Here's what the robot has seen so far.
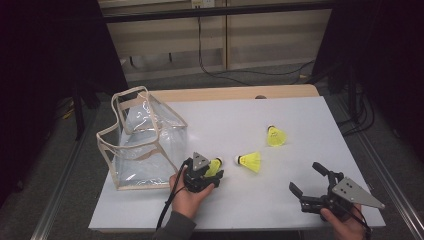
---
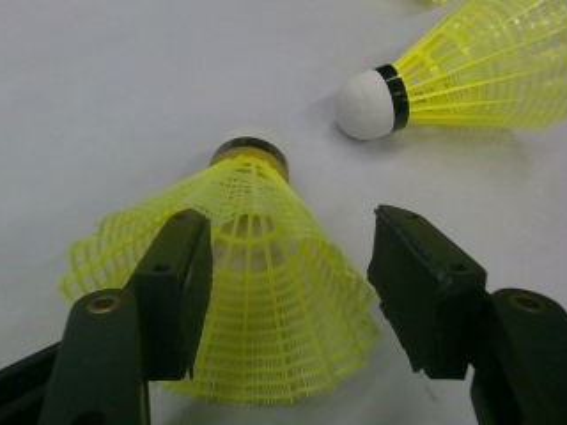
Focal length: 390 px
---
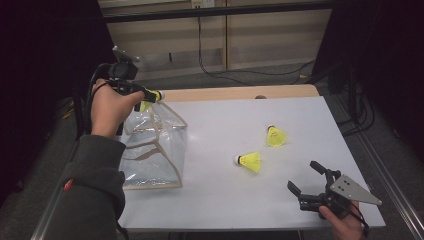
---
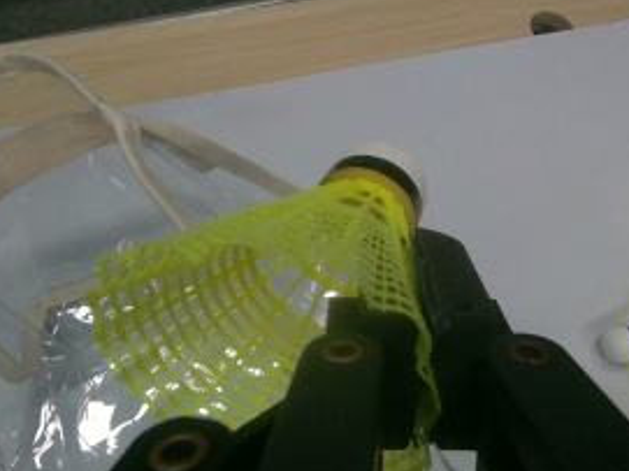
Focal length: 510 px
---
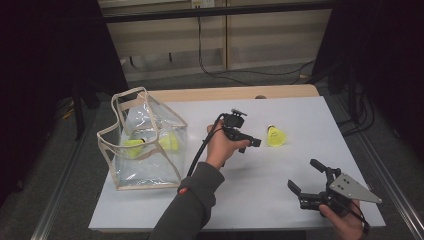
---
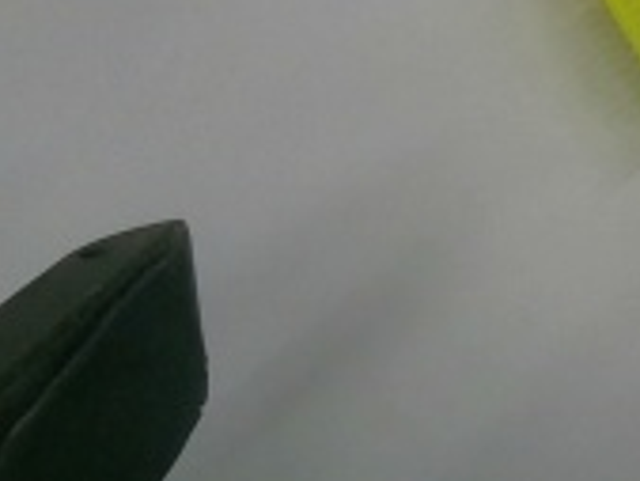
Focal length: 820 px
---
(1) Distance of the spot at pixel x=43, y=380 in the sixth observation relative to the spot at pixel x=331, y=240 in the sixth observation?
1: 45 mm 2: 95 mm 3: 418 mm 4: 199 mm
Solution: 2
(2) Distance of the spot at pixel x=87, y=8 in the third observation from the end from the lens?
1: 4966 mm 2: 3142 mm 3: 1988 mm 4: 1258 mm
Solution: 4
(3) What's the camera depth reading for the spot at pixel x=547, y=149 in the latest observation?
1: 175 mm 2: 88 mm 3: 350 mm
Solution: 1
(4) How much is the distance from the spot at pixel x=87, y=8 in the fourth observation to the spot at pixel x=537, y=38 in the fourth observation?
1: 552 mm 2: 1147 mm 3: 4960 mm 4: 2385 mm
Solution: 2
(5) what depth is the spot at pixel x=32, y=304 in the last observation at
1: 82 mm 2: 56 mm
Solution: 1
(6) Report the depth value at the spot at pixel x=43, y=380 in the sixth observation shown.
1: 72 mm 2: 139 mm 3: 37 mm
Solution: 1
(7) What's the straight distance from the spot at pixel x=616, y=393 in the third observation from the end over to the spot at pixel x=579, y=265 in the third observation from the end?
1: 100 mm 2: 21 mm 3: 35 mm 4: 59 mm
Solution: 1
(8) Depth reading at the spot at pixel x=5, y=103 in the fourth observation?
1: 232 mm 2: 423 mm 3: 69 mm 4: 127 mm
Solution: 2
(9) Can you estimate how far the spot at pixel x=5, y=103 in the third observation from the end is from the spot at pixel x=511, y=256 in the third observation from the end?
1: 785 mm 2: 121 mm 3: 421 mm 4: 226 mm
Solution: 3
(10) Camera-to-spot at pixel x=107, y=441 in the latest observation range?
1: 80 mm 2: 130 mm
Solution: 1
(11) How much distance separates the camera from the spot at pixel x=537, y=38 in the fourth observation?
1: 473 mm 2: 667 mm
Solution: 1
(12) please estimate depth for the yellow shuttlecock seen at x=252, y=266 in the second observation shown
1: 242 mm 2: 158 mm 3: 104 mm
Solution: 3
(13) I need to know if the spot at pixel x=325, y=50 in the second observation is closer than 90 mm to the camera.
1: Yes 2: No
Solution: 2
